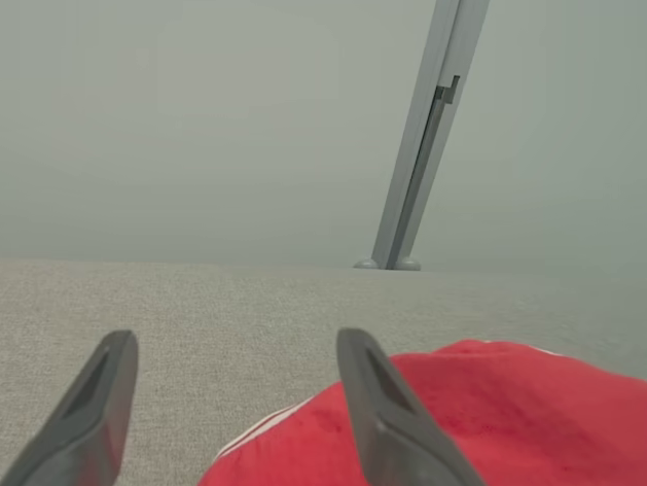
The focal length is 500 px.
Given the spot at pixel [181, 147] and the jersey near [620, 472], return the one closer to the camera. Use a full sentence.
In this photo, of the spot at pixel [181, 147] and the jersey near [620, 472], the one closer to the camera is the jersey near [620, 472].
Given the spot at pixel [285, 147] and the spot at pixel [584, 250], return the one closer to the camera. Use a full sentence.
In this photo, of the spot at pixel [285, 147] and the spot at pixel [584, 250], the one closer to the camera is the spot at pixel [285, 147].
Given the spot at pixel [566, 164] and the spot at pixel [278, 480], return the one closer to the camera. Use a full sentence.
In this photo, of the spot at pixel [566, 164] and the spot at pixel [278, 480], the one closer to the camera is the spot at pixel [278, 480].
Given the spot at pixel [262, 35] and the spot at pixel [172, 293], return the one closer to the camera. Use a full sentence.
In this photo, of the spot at pixel [262, 35] and the spot at pixel [172, 293], the one closer to the camera is the spot at pixel [172, 293].
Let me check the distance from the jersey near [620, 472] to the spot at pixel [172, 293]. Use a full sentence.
The 3D distance between the jersey near [620, 472] and the spot at pixel [172, 293] comes to 29 cm.
